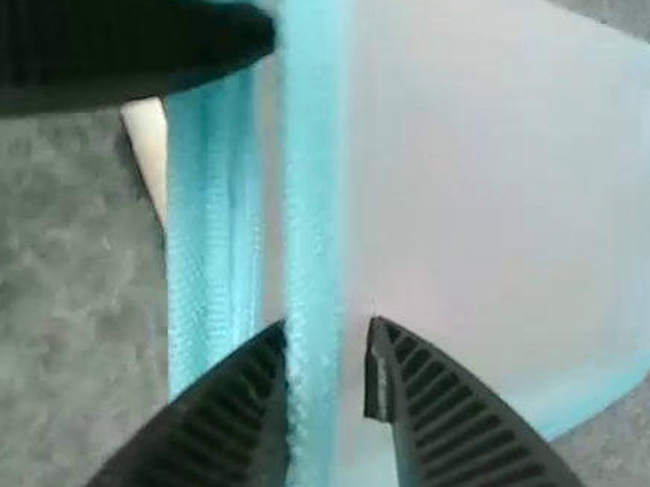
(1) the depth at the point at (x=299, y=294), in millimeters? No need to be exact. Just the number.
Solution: 130
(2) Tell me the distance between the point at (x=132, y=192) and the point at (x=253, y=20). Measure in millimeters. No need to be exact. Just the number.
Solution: 99
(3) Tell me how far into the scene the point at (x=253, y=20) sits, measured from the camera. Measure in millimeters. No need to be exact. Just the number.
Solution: 134
